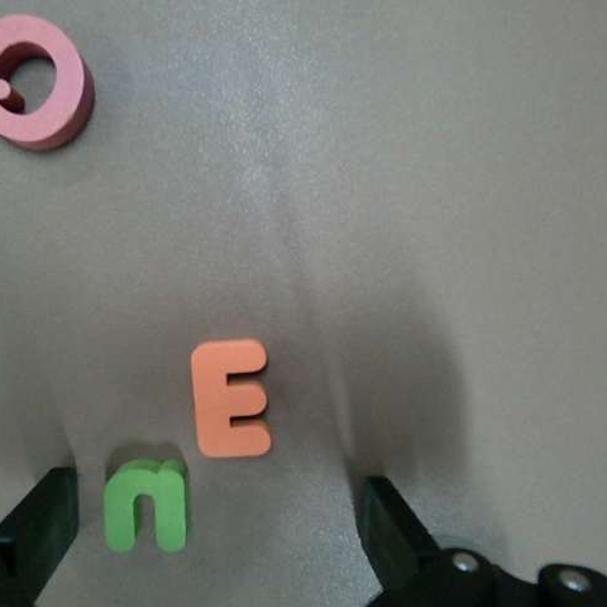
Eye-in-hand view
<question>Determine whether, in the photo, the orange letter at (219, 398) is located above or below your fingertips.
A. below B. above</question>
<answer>B</answer>
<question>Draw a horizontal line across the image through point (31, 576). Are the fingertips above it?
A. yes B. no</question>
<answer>A</answer>
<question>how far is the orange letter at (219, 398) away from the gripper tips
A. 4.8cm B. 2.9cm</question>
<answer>A</answer>
